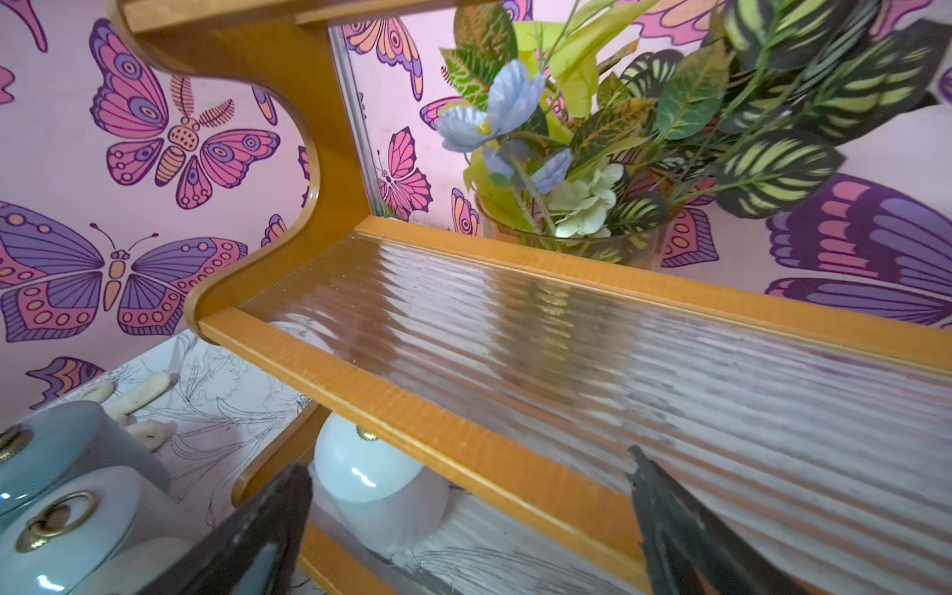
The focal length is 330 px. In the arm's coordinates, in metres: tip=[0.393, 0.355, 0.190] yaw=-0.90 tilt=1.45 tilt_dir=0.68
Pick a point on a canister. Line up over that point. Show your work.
Canister: at (375, 479)
Spot straight below the gripper: (475, 520)
Offset right in the picture: about -0.061 m
Offset up in the picture: about 0.051 m
Picture right, in the arm's axes = (cos(yaw), sin(yaw)) = (cos(-0.90), sin(-0.90)) = (0.622, -0.783)
Picture up, in the arm's axes = (-sin(yaw), cos(yaw)) = (0.783, 0.622)
Move = offset right * picture right + offset up * picture up = -0.061 * (0.622, -0.783) + 0.051 * (0.783, 0.622) = (0.002, 0.079) m
New position = tip + move = (0.393, 0.355) + (0.002, 0.079) = (0.395, 0.434) m
Length of the move = sqrt(0.002^2 + 0.079^2) = 0.079 m
Lined up before the move (within 0.02 m)? 0.079 >= 0.02, so no
